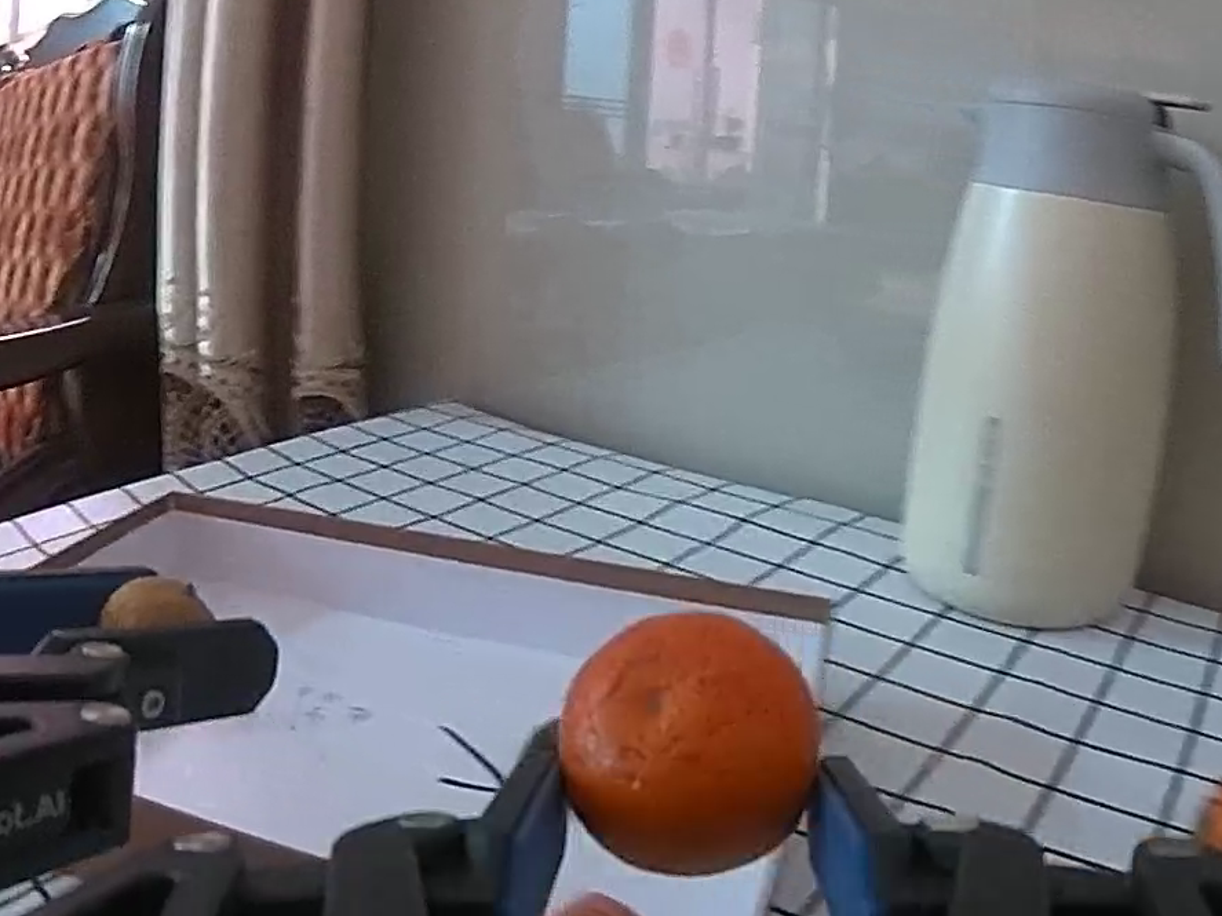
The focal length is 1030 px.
What would you say the width of the orange located at (686, 721) is?
3.6 cm
Depth of the orange located at (686, 721) from the viewer?
13.5 cm
